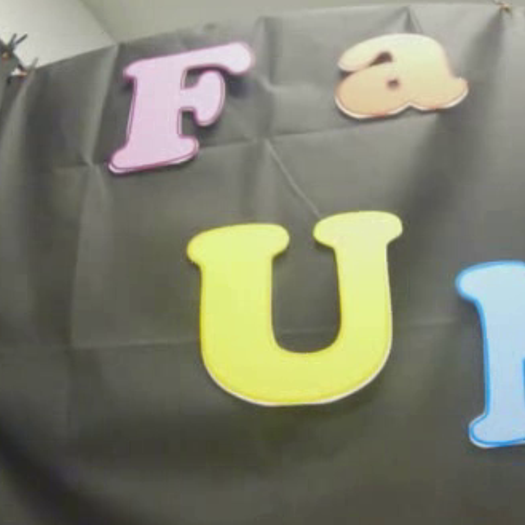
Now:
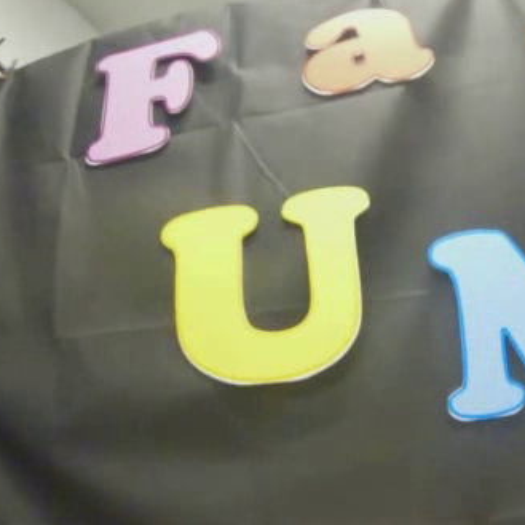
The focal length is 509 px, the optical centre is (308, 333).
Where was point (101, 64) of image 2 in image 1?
[128, 69]
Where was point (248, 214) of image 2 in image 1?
[278, 234]
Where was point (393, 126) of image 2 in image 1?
[425, 154]
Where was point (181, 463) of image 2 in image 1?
[198, 481]
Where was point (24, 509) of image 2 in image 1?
[27, 522]
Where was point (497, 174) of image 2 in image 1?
[523, 206]
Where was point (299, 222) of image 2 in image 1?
[331, 245]
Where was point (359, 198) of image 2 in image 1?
[392, 224]
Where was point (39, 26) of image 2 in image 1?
[57, 27]
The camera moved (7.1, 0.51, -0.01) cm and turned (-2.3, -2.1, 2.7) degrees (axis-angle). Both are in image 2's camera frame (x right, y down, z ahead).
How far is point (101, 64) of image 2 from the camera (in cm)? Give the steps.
Same point in image 1: (128, 69)
Lens distortion: too large to triangulate
Depth by eye ≈ 96.3 cm
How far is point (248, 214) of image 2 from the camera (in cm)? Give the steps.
Same point in image 1: (278, 234)
Lens distortion: too large to triangulate
Depth by eye ≈ 82.4 cm
